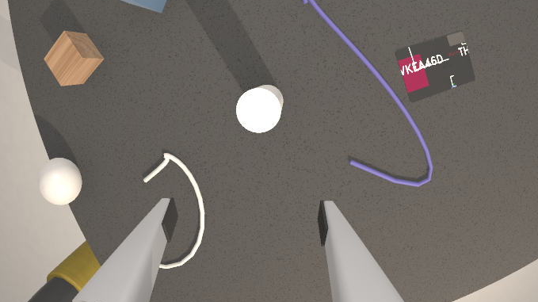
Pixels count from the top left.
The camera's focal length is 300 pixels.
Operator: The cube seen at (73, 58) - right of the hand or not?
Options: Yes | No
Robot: No
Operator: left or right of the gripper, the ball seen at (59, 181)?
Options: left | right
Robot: left
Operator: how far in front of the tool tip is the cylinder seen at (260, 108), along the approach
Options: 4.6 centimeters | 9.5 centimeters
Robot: 9.5 centimeters
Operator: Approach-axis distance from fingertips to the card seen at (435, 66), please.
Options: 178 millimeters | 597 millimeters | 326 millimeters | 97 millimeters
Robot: 178 millimeters
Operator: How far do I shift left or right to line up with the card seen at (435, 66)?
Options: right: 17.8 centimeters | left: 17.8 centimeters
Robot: right: 17.8 centimeters
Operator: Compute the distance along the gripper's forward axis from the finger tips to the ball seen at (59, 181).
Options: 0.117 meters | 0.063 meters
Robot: 0.117 meters
